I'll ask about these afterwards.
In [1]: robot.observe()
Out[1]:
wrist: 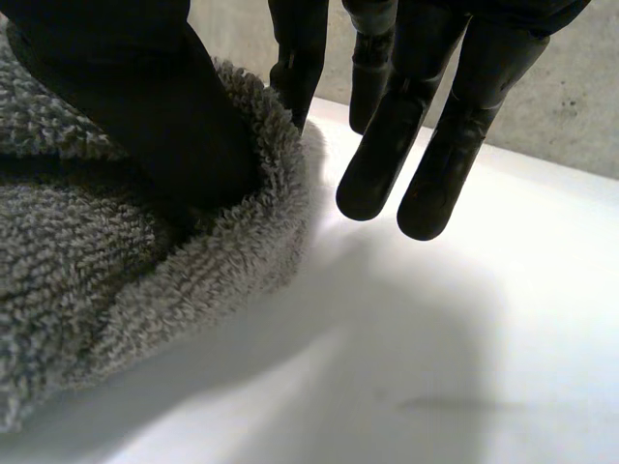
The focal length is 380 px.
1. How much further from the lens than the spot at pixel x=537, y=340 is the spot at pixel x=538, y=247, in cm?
8.3
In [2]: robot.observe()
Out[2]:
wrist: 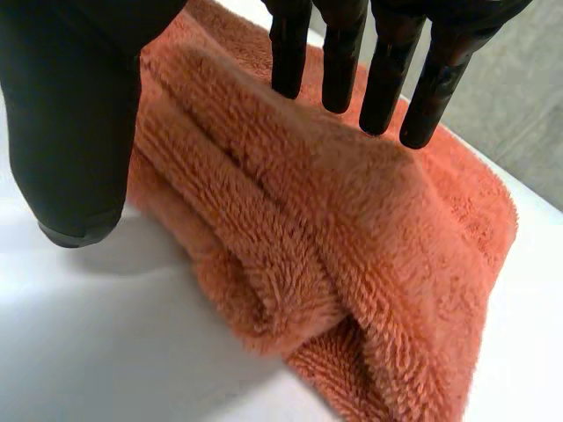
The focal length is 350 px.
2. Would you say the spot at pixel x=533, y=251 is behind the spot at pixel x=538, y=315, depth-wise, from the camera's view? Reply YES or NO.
YES.
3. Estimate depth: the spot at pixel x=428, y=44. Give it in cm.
67.0
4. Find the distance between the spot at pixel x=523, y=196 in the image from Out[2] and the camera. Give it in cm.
49.4
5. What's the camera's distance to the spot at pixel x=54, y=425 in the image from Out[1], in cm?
9.8
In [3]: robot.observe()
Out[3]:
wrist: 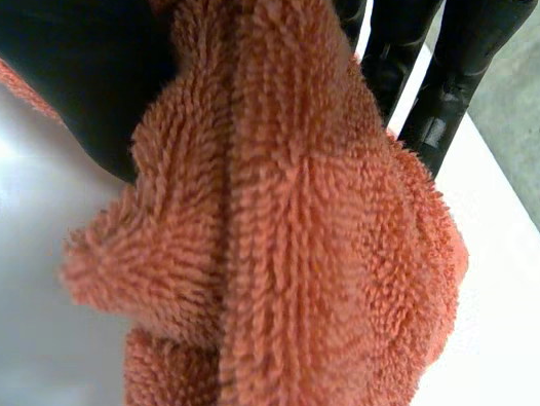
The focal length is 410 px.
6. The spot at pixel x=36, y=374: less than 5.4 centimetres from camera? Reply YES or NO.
NO.
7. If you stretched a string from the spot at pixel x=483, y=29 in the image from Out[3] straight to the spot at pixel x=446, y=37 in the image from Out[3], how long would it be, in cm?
1.1
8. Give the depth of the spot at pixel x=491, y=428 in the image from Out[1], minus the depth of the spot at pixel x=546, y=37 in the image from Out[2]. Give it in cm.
-43.1
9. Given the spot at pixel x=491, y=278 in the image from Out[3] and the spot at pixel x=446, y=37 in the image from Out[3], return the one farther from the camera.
spot at pixel x=491, y=278 in the image from Out[3]
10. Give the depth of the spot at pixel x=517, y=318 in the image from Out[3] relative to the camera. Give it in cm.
35.3
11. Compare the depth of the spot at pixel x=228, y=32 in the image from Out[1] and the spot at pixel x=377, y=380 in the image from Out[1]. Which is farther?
spot at pixel x=228, y=32 in the image from Out[1]
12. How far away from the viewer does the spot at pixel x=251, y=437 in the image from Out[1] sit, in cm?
10.2
